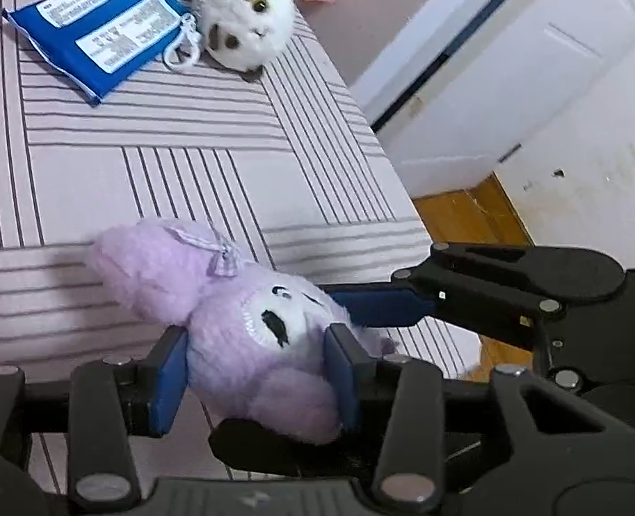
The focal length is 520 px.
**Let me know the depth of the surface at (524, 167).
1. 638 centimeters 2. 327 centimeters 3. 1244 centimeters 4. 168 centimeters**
4. 168 centimeters

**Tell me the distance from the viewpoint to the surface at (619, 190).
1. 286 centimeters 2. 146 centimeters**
2. 146 centimeters

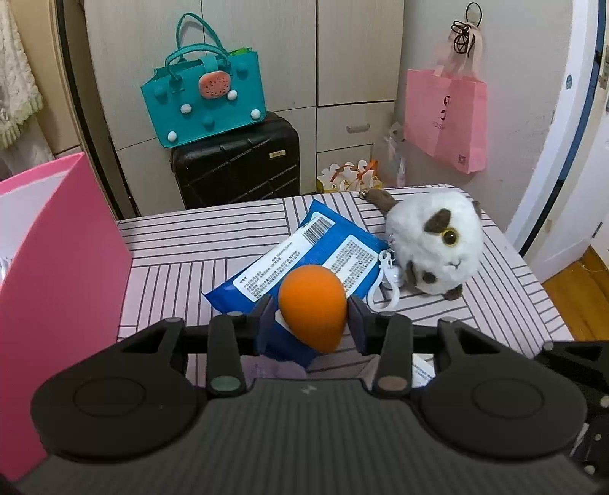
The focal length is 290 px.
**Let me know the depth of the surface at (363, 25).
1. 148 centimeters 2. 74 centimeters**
2. 74 centimeters

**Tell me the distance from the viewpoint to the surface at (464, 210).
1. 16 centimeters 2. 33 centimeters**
1. 16 centimeters

